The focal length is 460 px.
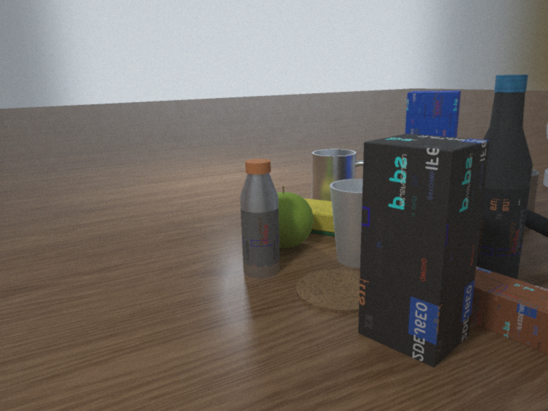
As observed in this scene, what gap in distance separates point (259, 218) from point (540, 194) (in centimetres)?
64.2

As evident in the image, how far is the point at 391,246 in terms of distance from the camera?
383 mm

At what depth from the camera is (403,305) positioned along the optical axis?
38.7 cm

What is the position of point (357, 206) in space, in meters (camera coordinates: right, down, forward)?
(0.100, 0.001, 0.545)

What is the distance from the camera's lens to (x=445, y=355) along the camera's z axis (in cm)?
39.0

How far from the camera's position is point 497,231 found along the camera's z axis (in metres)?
0.492

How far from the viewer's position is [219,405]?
13.46 inches

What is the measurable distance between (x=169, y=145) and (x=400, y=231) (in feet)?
4.532

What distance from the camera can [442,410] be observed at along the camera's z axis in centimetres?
33.1

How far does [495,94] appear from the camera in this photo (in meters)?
0.481

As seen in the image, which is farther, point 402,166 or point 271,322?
point 271,322

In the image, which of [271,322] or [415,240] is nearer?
[415,240]

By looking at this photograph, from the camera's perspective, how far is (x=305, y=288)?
1.694ft

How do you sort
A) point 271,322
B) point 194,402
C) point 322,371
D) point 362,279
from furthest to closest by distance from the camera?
point 271,322 > point 362,279 > point 322,371 > point 194,402

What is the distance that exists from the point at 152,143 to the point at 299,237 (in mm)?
1226

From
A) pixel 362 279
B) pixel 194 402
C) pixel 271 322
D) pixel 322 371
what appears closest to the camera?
pixel 194 402

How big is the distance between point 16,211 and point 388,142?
76.5cm

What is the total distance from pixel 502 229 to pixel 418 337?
185 millimetres

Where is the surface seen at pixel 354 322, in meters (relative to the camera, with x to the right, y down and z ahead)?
(0.079, 0.116, 0.449)

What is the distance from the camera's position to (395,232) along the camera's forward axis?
1.236 ft

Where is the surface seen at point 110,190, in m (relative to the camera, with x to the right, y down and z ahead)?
(-0.360, -0.032, 1.004)

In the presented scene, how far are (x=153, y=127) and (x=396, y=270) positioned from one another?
2035mm
